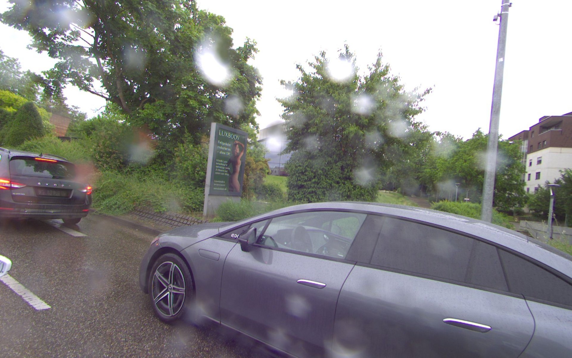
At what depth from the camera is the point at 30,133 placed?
20.9 meters

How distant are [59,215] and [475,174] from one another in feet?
136

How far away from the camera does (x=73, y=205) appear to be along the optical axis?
5.86m

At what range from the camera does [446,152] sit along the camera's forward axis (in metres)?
47.9

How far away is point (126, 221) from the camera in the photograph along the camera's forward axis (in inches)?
311

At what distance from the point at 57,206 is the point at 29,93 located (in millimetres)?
53542

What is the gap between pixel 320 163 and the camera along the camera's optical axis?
7363 millimetres

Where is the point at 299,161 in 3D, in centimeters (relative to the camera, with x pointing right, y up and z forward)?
(34, 66, 803)

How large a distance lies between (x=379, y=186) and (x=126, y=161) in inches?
388

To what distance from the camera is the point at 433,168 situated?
193ft

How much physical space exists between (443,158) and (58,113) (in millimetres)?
76838

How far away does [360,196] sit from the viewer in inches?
297

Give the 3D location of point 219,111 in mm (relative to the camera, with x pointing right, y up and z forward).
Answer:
(-2562, 2738, 11142)

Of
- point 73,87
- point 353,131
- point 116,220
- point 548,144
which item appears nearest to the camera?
point 353,131

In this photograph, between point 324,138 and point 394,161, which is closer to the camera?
point 394,161

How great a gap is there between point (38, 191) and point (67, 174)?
544mm

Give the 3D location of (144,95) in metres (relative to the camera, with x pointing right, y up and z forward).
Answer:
(-6.08, 3.74, 12.50)

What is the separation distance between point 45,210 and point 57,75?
11.4 meters

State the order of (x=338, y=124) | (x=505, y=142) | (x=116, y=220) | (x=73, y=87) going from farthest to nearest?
(x=505, y=142) → (x=73, y=87) → (x=116, y=220) → (x=338, y=124)

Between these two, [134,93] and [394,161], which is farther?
[134,93]

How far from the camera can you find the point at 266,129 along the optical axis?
199ft

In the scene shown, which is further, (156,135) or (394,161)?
(156,135)

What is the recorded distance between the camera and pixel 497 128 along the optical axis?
524 centimetres
